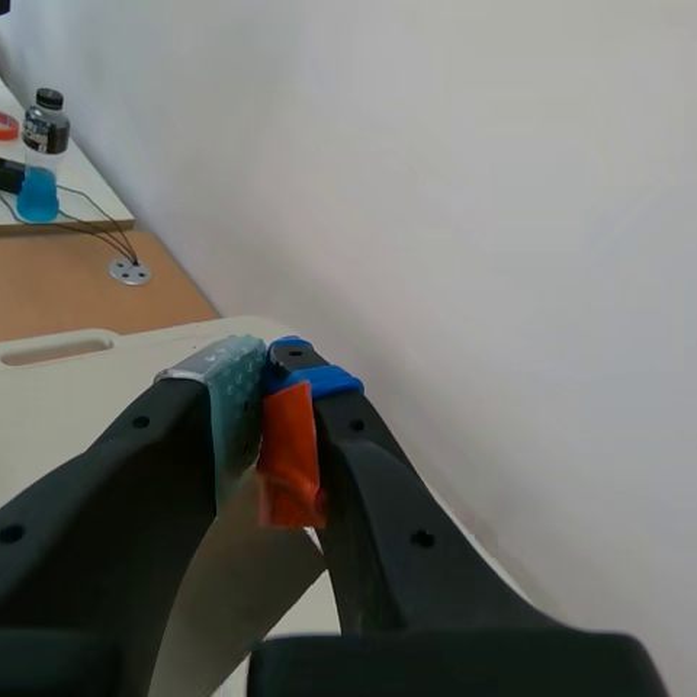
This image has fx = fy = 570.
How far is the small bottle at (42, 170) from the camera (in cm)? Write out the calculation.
True size: about 22.6 cm
Opposite edges: (39, 223), (48, 89)
Apparent size = sqrt((48 - 39)^2 + (223 - 89)^2) = 134 px
Distance from the camera = focal length * true size / apparent size = 570 * 22.6 / 134 = 96.1 cm
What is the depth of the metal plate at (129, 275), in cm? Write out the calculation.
True size: about 7.4 cm
Opposite edges: (109, 265), (150, 279)
Apparent size = sqrt((150 - 109)^2 + (279 - 265)^2) = 43 px
Distance from the camera = focal length * true size / apparent size = 570 * 7.4 / 43 = 98.1 cm
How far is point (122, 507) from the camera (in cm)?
7.7
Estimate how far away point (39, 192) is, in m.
0.97
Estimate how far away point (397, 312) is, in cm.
74.4
